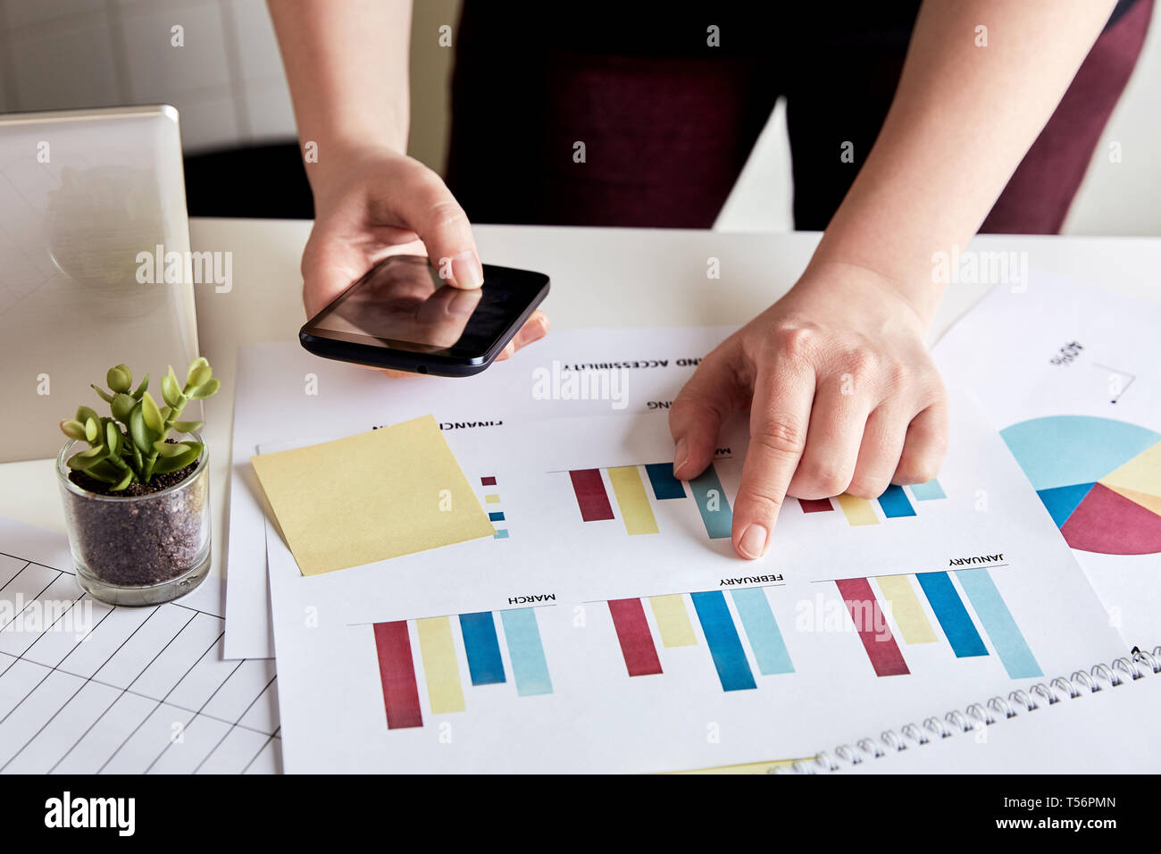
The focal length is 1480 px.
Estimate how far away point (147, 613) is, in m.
0.52
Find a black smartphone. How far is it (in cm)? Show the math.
Position in the image: (424, 317)
Edges: (298, 333), (547, 294)
Apparent size = sqrt((547 - 298)**2 + (333 - 294)**2) = 252 px
True size ~ 10.1 cm
Distance from the camera = focal length * true size / apparent size = 1480 * 10.1 / 252 = 59.3 cm
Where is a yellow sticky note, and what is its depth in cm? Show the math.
Position in the image: (371, 497)
Edges: (270, 501), (474, 491)
Apparent size = sqrt((474 - 270)**2 + (501 - 491)**2) = 204 px
True size ~ 7.7 cm
Distance from the camera = focal length * true size / apparent size = 1480 * 7.7 / 204 = 55.9 cm
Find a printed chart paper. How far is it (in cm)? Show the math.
Position in the image: (673, 614)
Edges: (279, 654), (1080, 573)
Apparent size = sqrt((1080 - 279)**2 + (654 - 573)**2) = 805 px
True size ~ 28.1 cm
Distance from the camera = focal length * true size / apparent size = 1480 * 28.1 / 805 = 51.7 cm
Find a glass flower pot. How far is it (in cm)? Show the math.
Position in the image: (138, 537)
Edges: (69, 531), (209, 543)
Apparent size = sqrt((209 - 69)**2 + (543 - 531)**2) = 141 px
True size ~ 4.8 cm
Distance from the camera = focal length * true size / apparent size = 1480 * 4.8 / 141 = 50.4 cm
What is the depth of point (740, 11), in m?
0.79
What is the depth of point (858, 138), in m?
0.82
